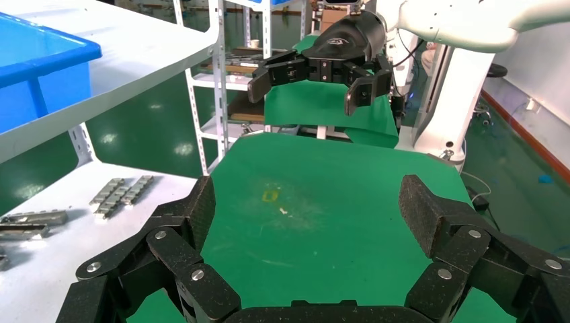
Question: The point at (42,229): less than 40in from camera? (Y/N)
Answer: Y.

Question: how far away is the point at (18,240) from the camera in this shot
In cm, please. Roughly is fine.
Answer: 64

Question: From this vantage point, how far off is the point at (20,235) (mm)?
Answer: 635

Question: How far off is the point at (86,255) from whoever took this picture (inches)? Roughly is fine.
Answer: 24

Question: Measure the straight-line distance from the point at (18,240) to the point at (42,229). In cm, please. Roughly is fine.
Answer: 5

